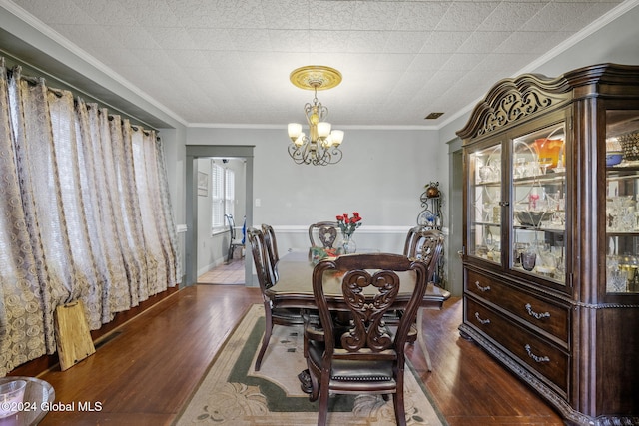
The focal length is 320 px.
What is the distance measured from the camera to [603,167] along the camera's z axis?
1.71 metres

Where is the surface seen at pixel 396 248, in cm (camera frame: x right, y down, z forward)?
(120, 56, 491)

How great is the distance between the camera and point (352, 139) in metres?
4.86

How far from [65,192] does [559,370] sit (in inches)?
149

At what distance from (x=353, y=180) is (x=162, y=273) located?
9.64ft

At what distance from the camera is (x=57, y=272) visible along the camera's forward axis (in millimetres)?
2459

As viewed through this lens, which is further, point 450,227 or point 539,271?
point 450,227

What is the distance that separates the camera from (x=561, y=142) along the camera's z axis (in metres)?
1.93

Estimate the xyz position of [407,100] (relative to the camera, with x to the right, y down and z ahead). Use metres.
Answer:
(1.03, -1.32, 3.70)

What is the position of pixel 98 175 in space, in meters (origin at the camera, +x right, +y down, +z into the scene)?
(-2.11, -0.36, 3.03)

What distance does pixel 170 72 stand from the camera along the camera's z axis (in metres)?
2.98

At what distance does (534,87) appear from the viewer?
204cm

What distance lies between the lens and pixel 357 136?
486cm

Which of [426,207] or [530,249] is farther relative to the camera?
[426,207]

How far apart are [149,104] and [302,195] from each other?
231 cm

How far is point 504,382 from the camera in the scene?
2.19 meters

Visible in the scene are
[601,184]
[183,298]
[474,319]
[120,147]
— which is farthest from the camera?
[183,298]

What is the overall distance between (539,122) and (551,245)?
0.81 meters

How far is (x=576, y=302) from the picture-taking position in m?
1.74

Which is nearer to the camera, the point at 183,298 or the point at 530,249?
the point at 530,249

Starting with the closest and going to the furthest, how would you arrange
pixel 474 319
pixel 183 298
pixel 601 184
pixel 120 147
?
pixel 601 184
pixel 474 319
pixel 120 147
pixel 183 298

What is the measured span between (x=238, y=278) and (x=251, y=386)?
342 centimetres

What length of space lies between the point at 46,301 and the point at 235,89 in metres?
2.49
